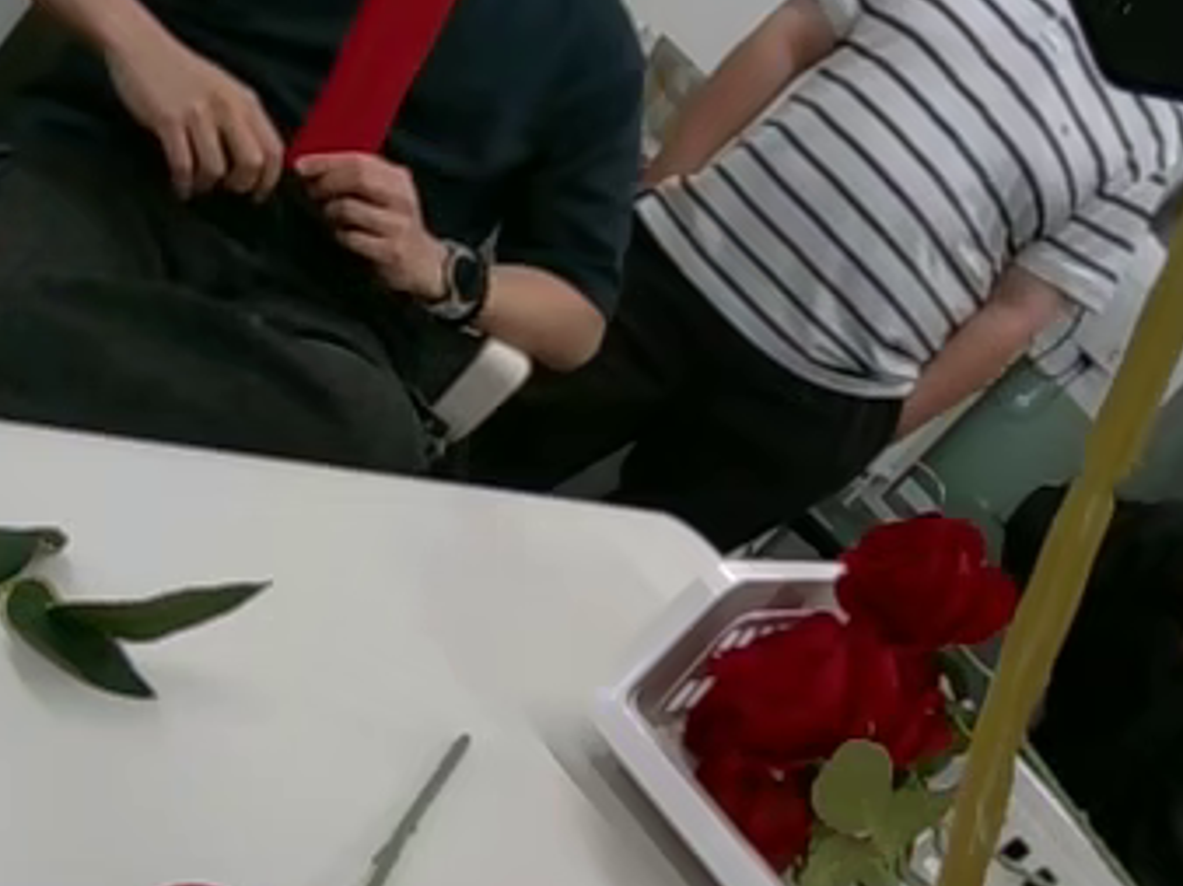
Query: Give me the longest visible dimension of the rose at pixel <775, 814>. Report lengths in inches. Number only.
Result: 2.4
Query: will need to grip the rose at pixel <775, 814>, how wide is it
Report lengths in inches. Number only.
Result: 1.5
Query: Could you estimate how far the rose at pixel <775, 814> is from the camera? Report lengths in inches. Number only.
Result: 27.2
